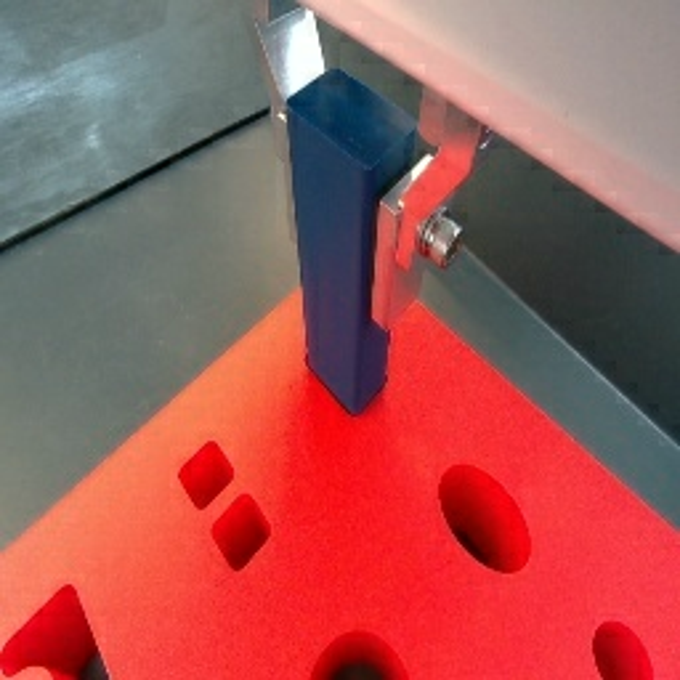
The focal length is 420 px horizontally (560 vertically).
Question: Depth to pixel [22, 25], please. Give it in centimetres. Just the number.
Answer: 32.3

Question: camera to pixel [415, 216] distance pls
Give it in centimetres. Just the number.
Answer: 11.2

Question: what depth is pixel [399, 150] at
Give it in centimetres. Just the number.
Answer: 11.5

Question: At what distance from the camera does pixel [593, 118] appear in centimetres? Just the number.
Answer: 6.2

